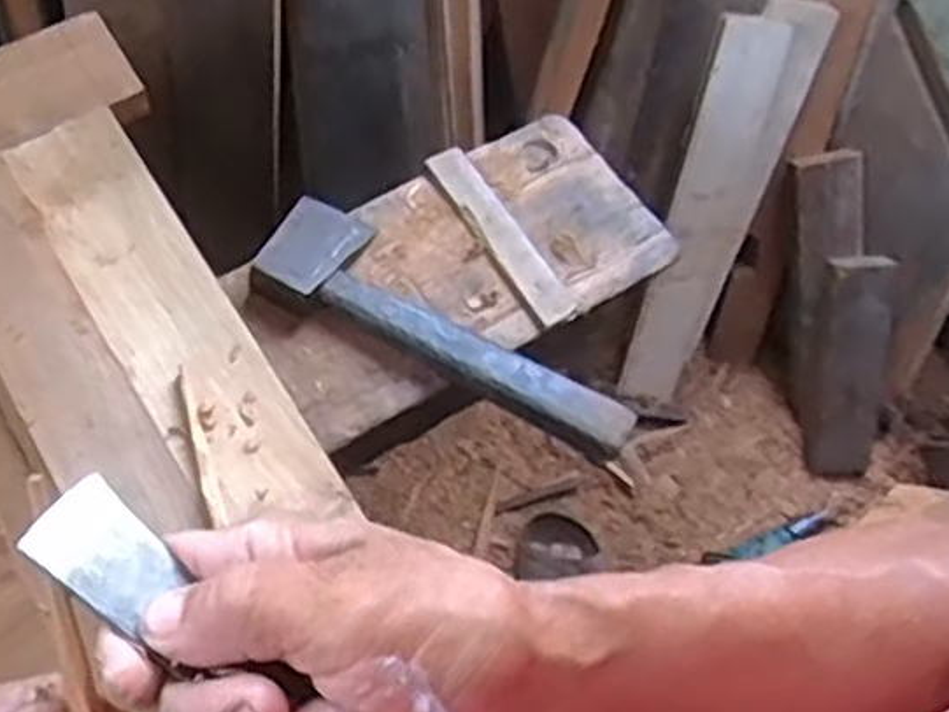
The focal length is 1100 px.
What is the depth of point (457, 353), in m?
0.891
